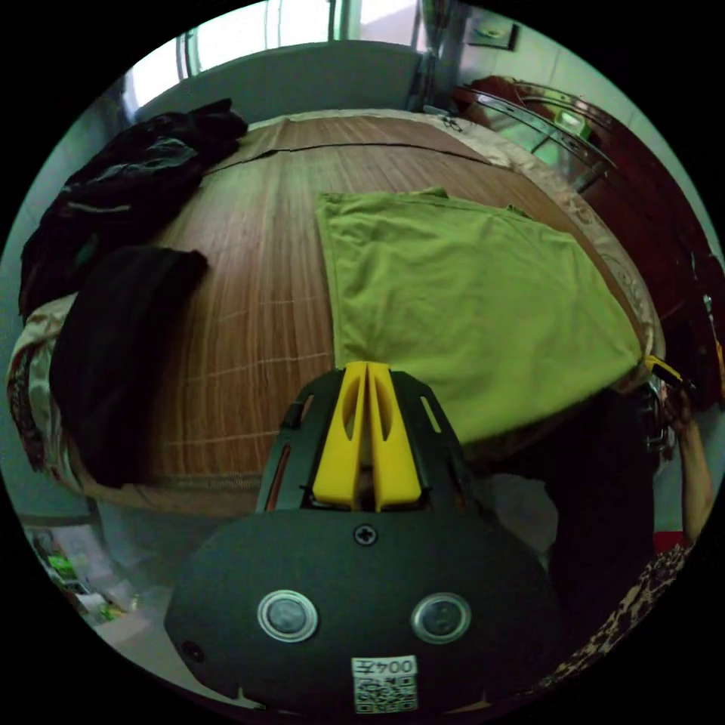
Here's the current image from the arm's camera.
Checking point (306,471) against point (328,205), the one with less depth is point (306,471).
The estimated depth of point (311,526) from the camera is 1.8 in.
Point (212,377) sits 8.8 in from the camera.
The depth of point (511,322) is 10.1 in.
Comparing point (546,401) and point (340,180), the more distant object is point (340,180).
